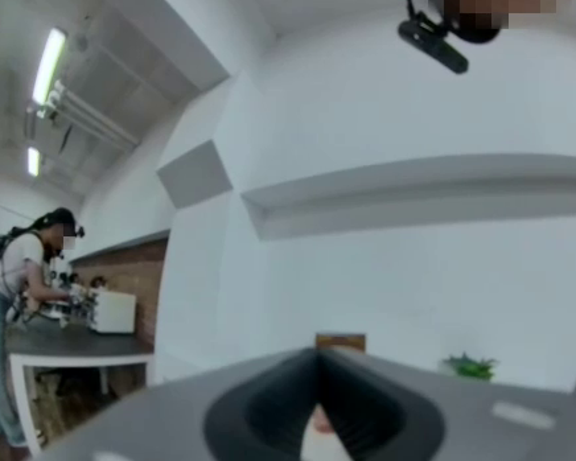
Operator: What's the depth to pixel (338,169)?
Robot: 0.589 m.
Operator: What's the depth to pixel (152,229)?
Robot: 1.150 m.
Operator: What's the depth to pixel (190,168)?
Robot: 0.778 m.
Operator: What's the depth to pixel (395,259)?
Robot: 0.564 m.
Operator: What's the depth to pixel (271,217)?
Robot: 0.861 m.
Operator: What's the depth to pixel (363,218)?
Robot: 0.661 m.
